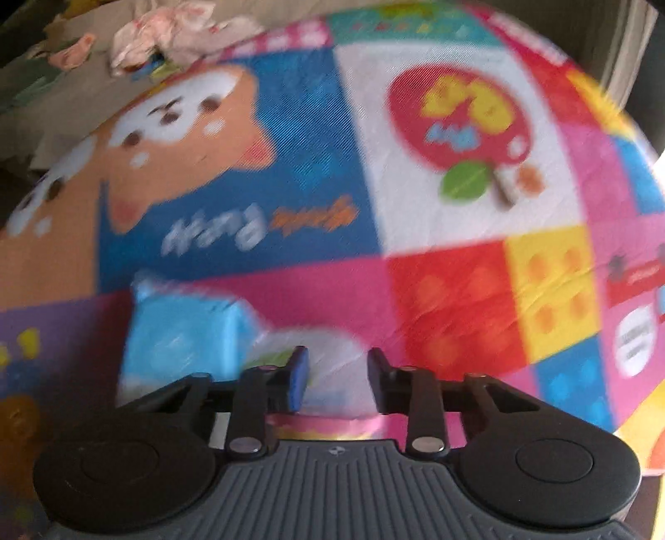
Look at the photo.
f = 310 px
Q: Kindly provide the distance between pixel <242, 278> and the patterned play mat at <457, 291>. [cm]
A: approx. 14.0 centimetres
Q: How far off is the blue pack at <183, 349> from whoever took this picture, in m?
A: approx. 0.126 metres
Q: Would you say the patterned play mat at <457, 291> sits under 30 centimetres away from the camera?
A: yes
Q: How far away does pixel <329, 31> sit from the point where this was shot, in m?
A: approx. 0.226 metres
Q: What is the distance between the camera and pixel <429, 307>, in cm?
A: approx. 19.6 centimetres
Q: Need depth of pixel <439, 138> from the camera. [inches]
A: approx. 8.3 inches
